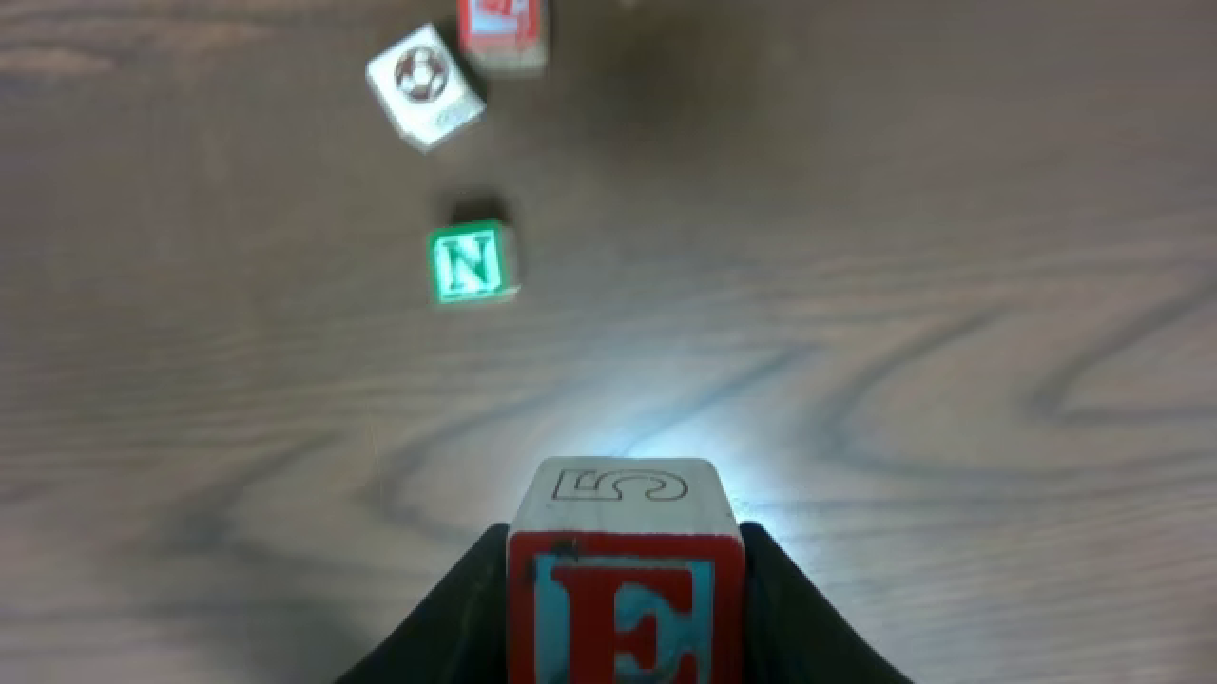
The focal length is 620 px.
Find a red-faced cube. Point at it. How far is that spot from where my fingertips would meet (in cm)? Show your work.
Where the fingertips would meet: at (606, 560), depth ≈ 9.5 cm
Red-faced cube: at (622, 542), depth ≈ 7.4 cm
Forward = object depth - fingertip depth = 7.4 - 9.5 = -2.1 cm
Right of the fingertips ≈ 0.2 cm
Down from the fingertips ≈ -1.0 cm
Distance = √(forward² + right² + down²) = √((-2.1)² + 0.2² + (-1.0)²) = 2.3 cm
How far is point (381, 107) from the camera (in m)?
0.270
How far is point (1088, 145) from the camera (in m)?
0.258
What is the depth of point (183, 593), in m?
0.298
